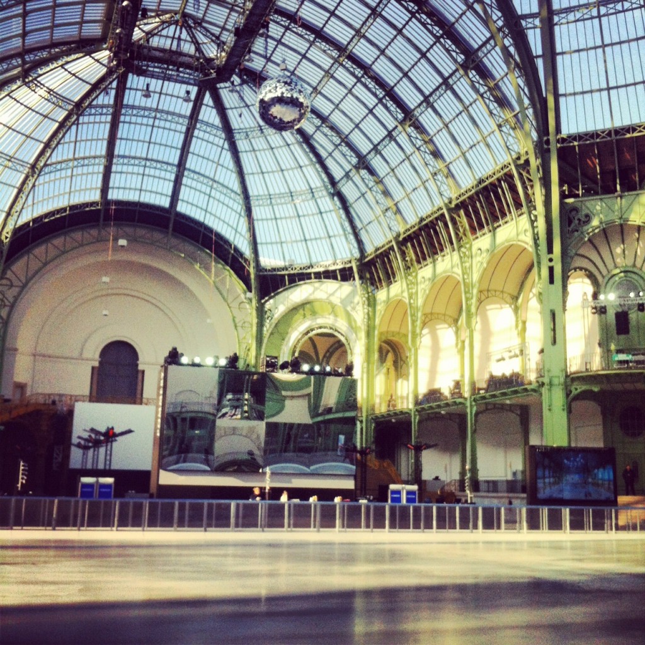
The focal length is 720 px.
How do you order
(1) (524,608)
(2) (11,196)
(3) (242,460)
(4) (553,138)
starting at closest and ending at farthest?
(1) (524,608) → (4) (553,138) → (3) (242,460) → (2) (11,196)

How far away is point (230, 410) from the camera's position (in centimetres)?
4328

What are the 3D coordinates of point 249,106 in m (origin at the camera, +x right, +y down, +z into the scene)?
(-5.23, -15.52, 52.06)

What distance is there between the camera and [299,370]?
47188mm

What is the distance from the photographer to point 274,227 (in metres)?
60.6

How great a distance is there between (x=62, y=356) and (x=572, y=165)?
43817 millimetres

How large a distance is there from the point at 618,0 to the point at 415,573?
97.4 feet

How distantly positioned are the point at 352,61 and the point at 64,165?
25519mm

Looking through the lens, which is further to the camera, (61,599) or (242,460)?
(242,460)

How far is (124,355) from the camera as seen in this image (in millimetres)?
64125

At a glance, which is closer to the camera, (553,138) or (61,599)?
(61,599)

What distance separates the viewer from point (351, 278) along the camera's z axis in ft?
196

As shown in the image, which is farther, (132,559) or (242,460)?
(242,460)

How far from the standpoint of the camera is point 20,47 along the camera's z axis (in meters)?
41.3

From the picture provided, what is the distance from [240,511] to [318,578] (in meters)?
12.6

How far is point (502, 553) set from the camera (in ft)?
55.5

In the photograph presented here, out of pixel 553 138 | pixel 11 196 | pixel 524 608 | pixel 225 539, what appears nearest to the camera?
pixel 524 608

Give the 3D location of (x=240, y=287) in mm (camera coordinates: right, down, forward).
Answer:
(-7368, -3134, 64875)

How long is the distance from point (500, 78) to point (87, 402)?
3457 cm

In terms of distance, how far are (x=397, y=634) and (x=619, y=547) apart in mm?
14979

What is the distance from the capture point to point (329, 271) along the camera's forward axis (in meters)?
60.8

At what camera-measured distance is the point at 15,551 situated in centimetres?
1507

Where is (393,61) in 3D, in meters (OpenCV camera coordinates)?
(4.16, -15.21, 42.16)
